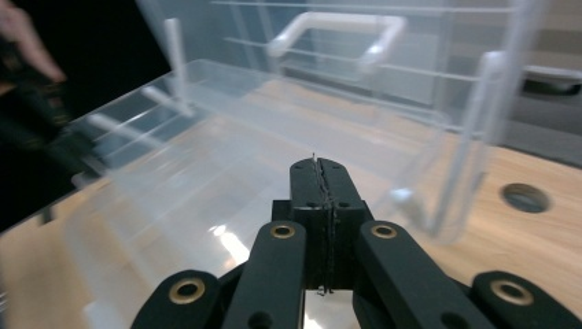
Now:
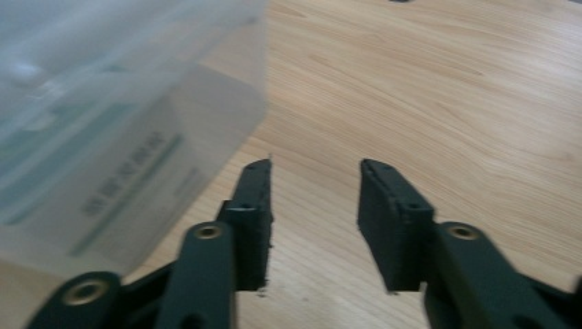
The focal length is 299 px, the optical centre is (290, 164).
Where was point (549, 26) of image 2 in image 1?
out of view
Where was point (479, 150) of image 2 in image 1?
out of view
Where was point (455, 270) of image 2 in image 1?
on the gripper
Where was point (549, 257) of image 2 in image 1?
out of view
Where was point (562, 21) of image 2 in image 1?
out of view
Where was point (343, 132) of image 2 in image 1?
out of view
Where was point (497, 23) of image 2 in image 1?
out of view
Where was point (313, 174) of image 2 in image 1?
out of view
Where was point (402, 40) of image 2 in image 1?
[540, 264]
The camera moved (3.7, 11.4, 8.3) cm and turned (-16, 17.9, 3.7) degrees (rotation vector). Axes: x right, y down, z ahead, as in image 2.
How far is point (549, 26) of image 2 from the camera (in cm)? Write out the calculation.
Same point in image 1: out of view, so can't triangulate
Estimated depth ≈ 30.6 cm
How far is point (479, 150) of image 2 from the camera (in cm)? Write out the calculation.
Same point in image 1: out of view, so can't triangulate
Estimated depth ≈ 21.6 cm
